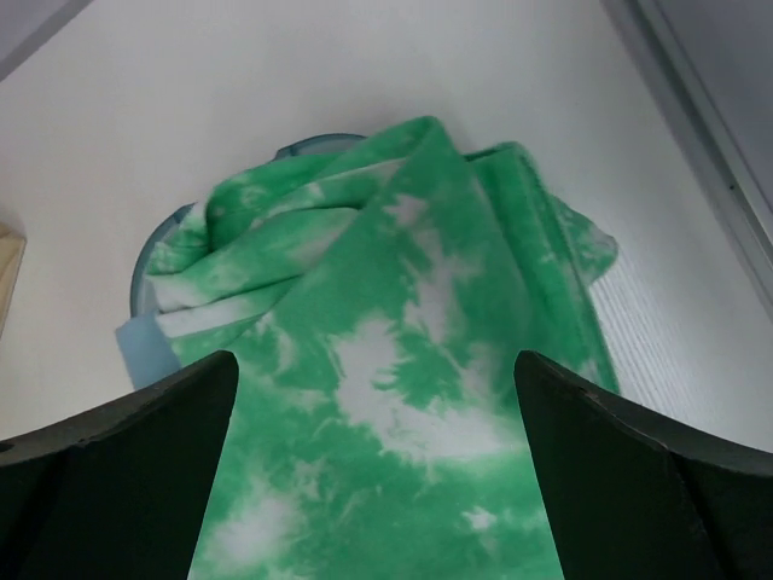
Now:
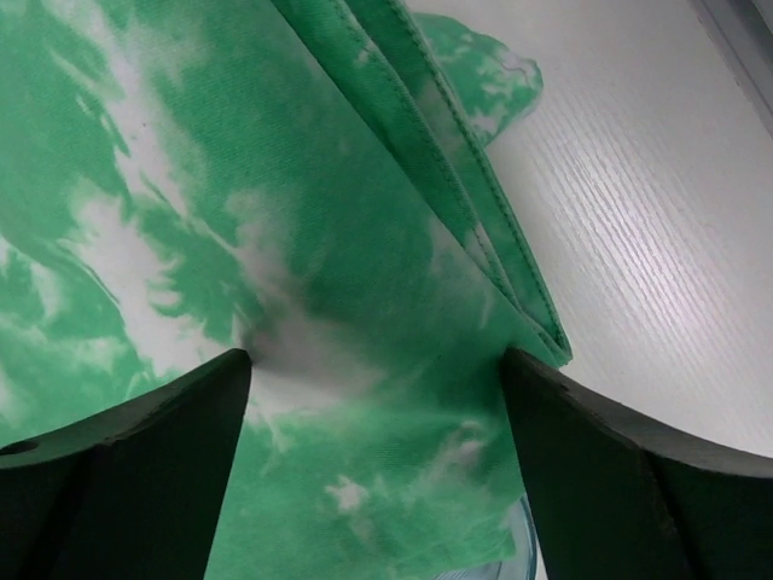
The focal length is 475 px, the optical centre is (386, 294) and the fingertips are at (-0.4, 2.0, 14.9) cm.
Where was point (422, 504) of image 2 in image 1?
[537, 532]
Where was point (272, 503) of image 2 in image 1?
[419, 519]
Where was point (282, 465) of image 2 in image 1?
[430, 494]
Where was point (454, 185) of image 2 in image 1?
[579, 332]
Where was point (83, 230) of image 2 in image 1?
[355, 334]
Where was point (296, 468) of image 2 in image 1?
[441, 497]
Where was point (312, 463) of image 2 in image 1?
[454, 495]
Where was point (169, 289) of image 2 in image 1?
[391, 373]
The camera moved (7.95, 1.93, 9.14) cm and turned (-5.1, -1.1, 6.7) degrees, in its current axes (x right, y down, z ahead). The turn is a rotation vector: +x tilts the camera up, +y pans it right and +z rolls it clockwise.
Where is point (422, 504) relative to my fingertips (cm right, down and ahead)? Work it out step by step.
In image 1: (537, 532)
Lens distortion: small
Without the rotation = (537, 532) rotated by (5.1, 1.1, -6.7) degrees = (565, 464)
Parallax in x = 565 - 422 = 143 px
Pixels from centre = 565 - 386 = 179 px
Depth = (focal length * move right - pixels from centre * move ahead) / parallax = (475 * 7.95 - 179 * 9.14) / 143 = (3776.25 - 1636.06) / 143 = 2140.19 / 143 = 15.0 cm
Right of the camera = (x - centre x) * depth / focal length = (422 - 386) * 15.0 / 475 = 1.1 cm
Down from the camera = (y - centre y) * depth / focal length = (504 - 294) * 15.0 / 475 = 6.6 cm
Offset = (right, down, depth) - fingertips = (1.1, 6.6, 15.0) - (-0.4, 2.0, 14.9) = (1.5, 4.6, 0.1) cm
Between the fingers? no
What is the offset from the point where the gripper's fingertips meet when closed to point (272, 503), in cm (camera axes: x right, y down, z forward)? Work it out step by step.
In image 1: (419, 519)
Lens distortion: small
Without the rotation = (419, 519) rotated by (5.1, 1.1, -6.7) degrees = (450, 464)
Parallax in x = 450 - 272 = 178 px
Pixels from centre = 450 - 386 = 64 px
Depth = (focal length * move right - pixels from centre * move ahead) / parallax = (475 * 7.95 - 64 * 9.14) / 178 = (3776.25 - 584.96) / 178 = 3191.29 / 178 = 17.9 cm
Right of the camera = (x - centre x) * depth / focal length = (272 - 386) * 17.9 / 475 = -4.3 cm
Down from the camera = (y - centre y) * depth / focal length = (503 - 294) * 17.9 / 475 = 7.9 cm
Offset = (right, down, depth) - fingertips = (-4.3, 7.9, 17.9) - (-0.4, 2.0, 14.9) = (-3.9, 5.9, 3.0) cm
Between the fingers? no
